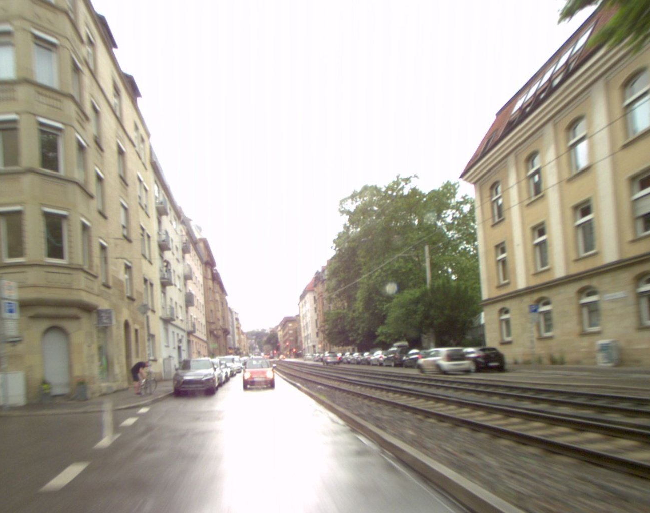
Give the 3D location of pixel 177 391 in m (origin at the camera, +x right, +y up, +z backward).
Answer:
(-6.28, -5.67, -18.00)

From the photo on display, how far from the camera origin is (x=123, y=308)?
2145cm

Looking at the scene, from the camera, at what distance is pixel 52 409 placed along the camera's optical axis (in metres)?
12.7

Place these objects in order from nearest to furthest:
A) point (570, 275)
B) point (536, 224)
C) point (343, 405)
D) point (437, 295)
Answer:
point (343, 405), point (570, 275), point (536, 224), point (437, 295)

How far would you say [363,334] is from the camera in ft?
210

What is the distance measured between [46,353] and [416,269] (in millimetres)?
43208

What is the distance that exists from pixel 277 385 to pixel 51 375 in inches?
338

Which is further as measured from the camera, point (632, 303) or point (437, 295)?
point (437, 295)

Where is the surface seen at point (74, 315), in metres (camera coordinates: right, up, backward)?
(-9.28, -2.08, -15.63)

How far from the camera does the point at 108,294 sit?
19515mm

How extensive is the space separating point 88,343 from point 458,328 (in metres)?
30.8

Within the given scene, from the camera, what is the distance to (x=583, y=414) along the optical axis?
8.99 meters

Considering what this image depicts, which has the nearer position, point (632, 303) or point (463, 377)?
point (463, 377)

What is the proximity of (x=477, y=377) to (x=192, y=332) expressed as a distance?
32844 mm

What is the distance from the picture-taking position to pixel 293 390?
1545 cm

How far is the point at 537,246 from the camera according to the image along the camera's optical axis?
2950cm

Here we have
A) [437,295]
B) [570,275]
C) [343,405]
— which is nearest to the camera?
[343,405]

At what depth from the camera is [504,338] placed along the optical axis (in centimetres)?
3196

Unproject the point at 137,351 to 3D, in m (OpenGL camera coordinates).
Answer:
(-10.30, -5.08, -23.21)

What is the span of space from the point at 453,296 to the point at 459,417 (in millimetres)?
31685

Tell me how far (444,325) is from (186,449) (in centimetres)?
3574

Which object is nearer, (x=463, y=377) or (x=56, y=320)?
(x=56, y=320)

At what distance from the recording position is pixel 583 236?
85.2 ft
